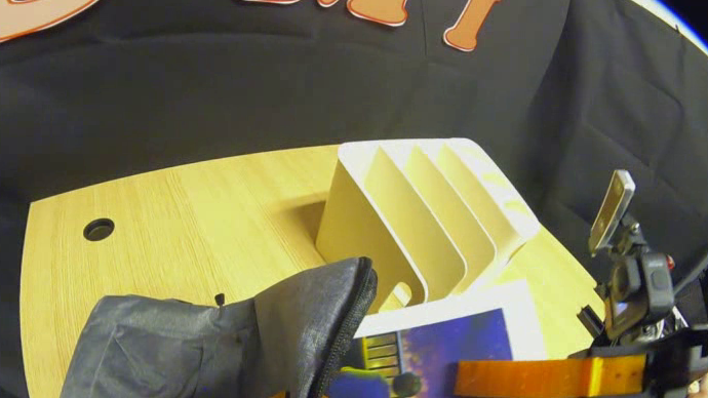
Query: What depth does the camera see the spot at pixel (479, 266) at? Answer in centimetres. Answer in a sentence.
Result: The estimated depth of the spot at pixel (479, 266) from the camera is 47.7cm.
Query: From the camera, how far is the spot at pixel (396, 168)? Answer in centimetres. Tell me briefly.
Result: The scene depth at the spot at pixel (396, 168) is 47.3cm.
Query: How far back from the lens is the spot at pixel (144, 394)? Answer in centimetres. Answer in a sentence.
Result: The camera is separated from the spot at pixel (144, 394) by 22.1cm.
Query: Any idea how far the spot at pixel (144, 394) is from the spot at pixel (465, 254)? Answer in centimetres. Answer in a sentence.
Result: The segment joining the spot at pixel (144, 394) and the spot at pixel (465, 254) has a length of 49.1cm.
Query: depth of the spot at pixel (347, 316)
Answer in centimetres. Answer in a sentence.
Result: The spot at pixel (347, 316) lies at roughly 13.0cm from the camera.
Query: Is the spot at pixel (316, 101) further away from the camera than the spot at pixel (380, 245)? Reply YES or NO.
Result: YES
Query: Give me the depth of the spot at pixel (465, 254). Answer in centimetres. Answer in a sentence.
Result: The estimated depth of the spot at pixel (465, 254) from the camera is 49.7cm.
